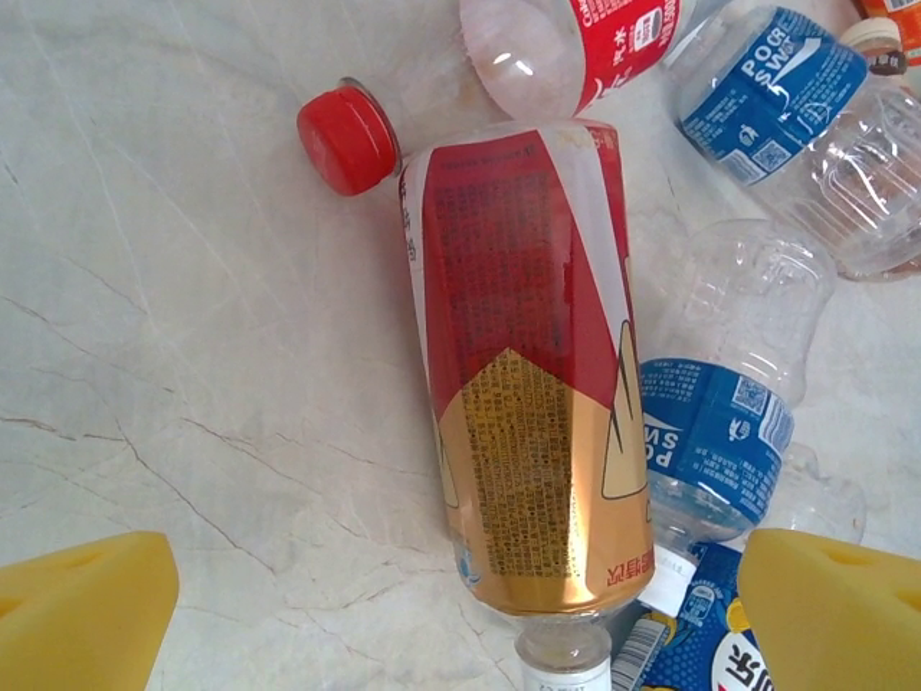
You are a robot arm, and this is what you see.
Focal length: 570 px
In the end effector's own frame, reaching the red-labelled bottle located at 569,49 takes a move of 1.4 in right, 3.1 in up and 5.0 in forward.
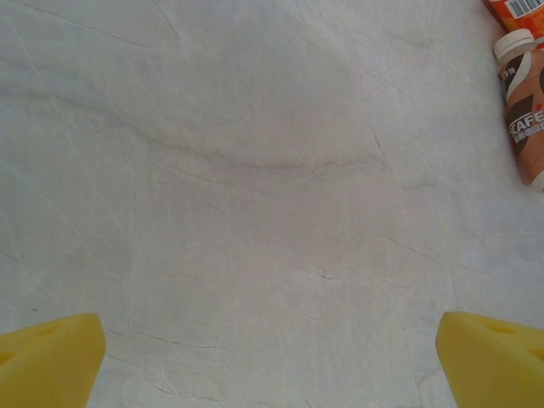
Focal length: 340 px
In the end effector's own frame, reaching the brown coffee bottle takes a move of 9.9 in right, 0.3 in up and 10.1 in forward.
